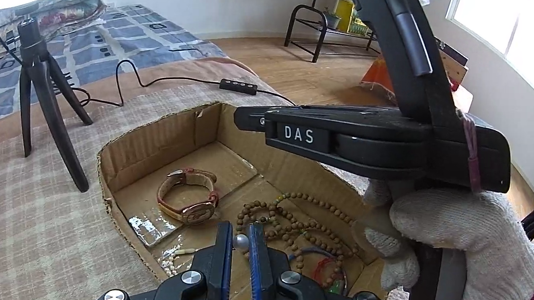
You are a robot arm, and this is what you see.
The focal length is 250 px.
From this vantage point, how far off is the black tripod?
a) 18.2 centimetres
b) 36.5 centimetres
a) 18.2 centimetres
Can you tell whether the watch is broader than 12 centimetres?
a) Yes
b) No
b) No
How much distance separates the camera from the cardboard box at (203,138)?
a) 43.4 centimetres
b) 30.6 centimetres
b) 30.6 centimetres
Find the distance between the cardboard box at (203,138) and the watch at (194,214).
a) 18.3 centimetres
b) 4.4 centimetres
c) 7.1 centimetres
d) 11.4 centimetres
d) 11.4 centimetres
